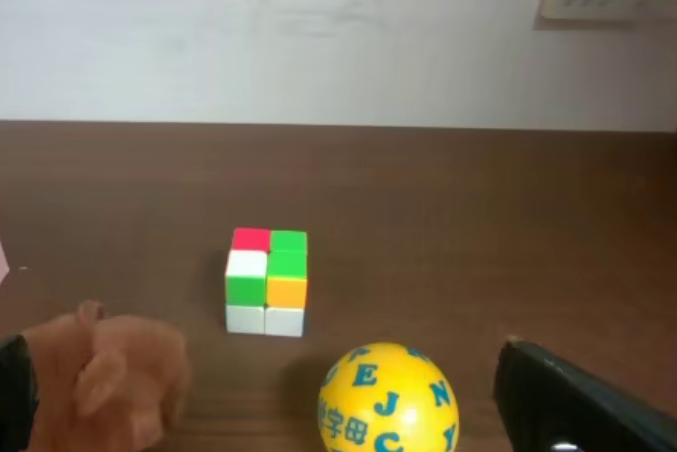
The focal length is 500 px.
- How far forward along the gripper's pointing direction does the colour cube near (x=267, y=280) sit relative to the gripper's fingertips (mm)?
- 172 millimeters
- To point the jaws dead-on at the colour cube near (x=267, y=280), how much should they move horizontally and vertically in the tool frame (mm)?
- left 3 millimeters / down 104 millimeters
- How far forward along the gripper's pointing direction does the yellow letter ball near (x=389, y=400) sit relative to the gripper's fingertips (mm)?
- 82 millimeters
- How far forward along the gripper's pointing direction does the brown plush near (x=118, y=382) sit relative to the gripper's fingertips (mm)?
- 85 millimeters
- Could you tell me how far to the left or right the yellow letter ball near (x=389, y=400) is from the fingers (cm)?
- right 5.0 centimeters
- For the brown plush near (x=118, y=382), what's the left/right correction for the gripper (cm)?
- left 6.6 centimeters
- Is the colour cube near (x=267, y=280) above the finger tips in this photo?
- yes
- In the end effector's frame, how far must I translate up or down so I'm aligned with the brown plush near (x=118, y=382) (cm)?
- down 9.6 centimeters
